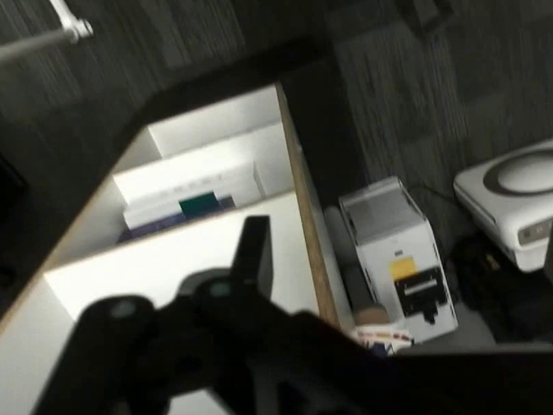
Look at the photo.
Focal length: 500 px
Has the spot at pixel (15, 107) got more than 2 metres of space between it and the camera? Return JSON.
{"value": false}
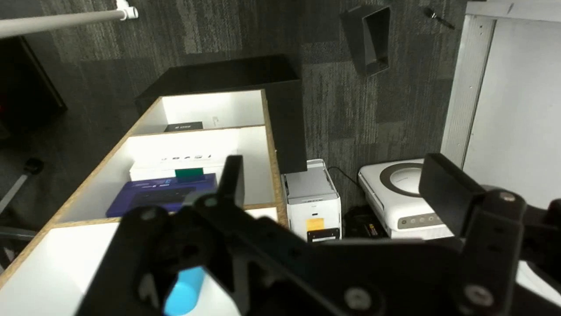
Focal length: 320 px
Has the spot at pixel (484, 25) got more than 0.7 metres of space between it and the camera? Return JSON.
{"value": true}
